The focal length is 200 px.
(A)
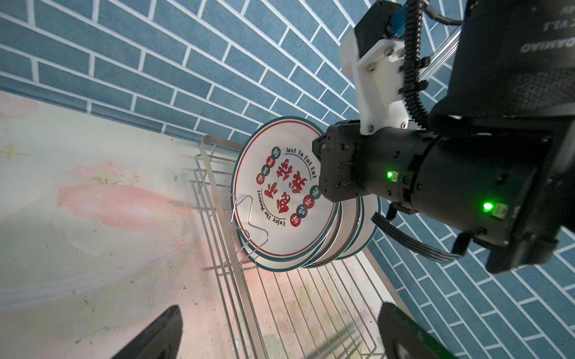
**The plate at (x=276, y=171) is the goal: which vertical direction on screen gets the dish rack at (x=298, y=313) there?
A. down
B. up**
B

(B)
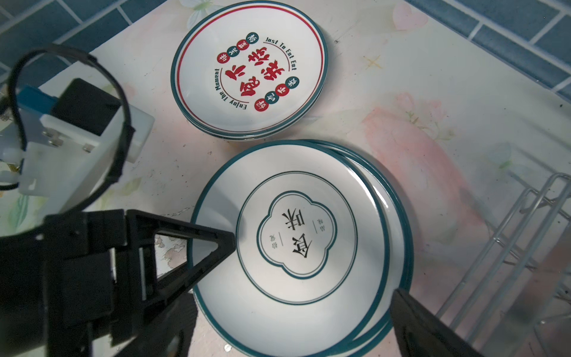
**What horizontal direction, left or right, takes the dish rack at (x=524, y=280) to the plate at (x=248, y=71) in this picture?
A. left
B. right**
A

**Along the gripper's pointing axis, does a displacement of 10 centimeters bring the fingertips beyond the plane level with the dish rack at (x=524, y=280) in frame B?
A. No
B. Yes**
B

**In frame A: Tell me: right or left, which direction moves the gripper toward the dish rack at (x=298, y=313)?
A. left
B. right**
B

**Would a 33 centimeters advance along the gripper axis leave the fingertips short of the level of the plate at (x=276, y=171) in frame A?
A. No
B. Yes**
A

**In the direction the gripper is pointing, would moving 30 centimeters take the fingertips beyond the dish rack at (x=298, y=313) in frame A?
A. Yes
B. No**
A

